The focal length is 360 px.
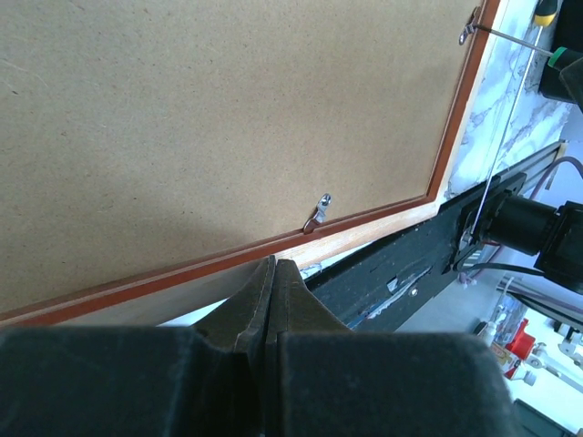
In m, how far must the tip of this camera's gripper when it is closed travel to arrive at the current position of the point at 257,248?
0.013

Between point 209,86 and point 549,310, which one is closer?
point 209,86

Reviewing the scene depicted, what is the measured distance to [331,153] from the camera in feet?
0.548

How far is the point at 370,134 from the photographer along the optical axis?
0.183 metres

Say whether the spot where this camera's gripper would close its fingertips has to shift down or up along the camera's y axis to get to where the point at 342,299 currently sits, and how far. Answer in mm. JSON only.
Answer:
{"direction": "down", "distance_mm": 38}

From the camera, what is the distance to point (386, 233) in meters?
0.220

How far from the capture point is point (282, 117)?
0.452ft

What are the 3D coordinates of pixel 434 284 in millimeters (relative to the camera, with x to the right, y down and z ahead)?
(160, 70, 404)

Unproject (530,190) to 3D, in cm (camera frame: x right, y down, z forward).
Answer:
(38.3, -5.2, 57.1)

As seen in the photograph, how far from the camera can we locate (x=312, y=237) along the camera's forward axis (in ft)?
0.564

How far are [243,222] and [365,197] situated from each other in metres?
0.086

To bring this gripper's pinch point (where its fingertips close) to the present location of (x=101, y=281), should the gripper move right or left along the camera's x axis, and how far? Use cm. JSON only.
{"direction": "left", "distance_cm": 5.5}

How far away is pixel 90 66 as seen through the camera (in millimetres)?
88

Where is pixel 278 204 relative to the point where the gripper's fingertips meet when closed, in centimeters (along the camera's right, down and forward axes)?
(0.0, -2.7, 0.6)

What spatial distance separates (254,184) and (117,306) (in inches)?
2.55

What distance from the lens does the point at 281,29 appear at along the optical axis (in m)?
0.122

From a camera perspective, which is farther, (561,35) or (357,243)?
(561,35)

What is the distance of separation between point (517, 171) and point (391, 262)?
30.2cm

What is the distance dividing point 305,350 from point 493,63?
12.92 inches

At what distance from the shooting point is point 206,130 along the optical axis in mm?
117

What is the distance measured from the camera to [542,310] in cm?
69.7

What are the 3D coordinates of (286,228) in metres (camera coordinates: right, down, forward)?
(-0.003, 0.002, 0.165)

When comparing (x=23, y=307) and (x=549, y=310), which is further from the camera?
(x=549, y=310)

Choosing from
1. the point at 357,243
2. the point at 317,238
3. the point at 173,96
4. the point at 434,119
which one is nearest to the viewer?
the point at 173,96

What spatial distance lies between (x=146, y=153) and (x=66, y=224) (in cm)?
3.0

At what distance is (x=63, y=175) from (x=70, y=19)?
0.038m

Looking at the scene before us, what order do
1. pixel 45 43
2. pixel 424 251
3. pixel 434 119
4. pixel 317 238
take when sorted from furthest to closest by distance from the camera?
pixel 424 251 > pixel 434 119 > pixel 317 238 > pixel 45 43
